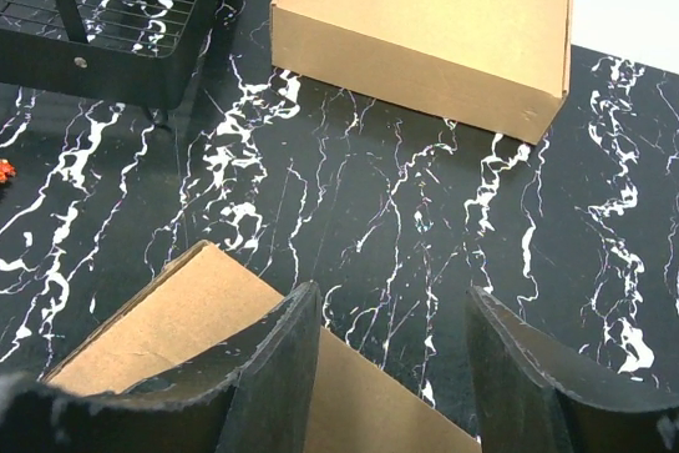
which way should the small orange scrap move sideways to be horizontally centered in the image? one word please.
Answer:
right
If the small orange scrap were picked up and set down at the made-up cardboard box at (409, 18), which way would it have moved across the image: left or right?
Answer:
right
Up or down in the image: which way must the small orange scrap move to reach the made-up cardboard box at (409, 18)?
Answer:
up
